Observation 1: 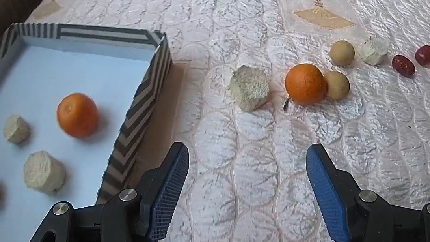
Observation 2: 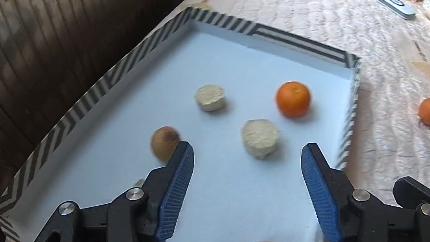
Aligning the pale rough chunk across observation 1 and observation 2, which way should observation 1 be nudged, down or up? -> down
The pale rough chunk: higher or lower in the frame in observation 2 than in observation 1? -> lower
